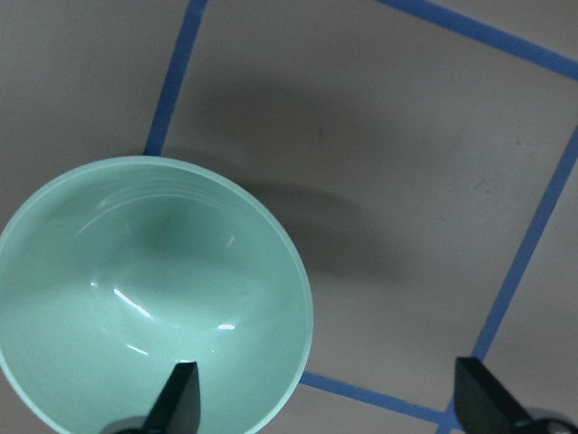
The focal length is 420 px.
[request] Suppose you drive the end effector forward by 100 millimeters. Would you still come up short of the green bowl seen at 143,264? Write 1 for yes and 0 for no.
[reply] 0
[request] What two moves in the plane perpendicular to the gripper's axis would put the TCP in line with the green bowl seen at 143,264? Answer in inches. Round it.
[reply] left: 4, then up: 1
